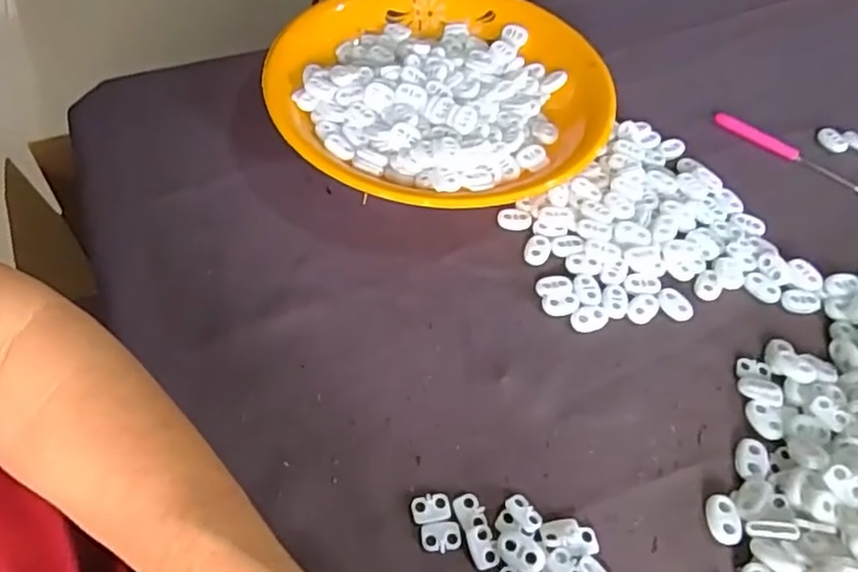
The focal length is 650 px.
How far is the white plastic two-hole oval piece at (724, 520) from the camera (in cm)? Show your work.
Endpoints: (716, 494), (732, 546)
Real size ≈ 2.6 cm
Size in pixels = √((732 - 716)² + (546 - 494)²) = 54 px
Distance = focal length · real size / size in pixels = 650 · 2.6 / 54 = 31.3 cm
